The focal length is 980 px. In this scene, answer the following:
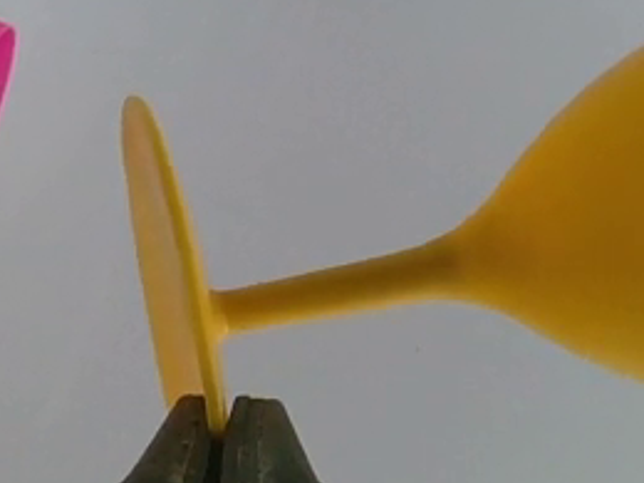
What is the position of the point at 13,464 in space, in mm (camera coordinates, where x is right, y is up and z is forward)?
(-227, -164, 698)

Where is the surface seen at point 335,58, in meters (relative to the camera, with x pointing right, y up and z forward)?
(0.010, 0.150, 0.813)

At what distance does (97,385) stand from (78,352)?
0.028 metres

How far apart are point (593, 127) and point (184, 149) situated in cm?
61.9

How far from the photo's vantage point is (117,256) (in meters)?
0.740

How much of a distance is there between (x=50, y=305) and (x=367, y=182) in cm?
27.2

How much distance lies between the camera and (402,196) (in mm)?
813

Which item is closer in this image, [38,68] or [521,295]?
[521,295]

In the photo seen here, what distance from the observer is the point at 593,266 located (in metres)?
0.162

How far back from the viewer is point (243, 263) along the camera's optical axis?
76.7 centimetres

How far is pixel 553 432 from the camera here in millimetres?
801

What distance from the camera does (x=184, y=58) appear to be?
776mm

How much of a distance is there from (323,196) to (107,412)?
0.790 feet

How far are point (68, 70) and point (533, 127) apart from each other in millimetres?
394

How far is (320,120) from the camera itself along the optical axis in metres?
0.801

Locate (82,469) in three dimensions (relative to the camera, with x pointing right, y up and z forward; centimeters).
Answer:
(-17.8, -17.0, 71.1)

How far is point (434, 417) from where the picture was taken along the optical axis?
2.561ft

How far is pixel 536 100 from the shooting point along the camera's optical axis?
86.0 centimetres

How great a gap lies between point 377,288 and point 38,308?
1.958ft
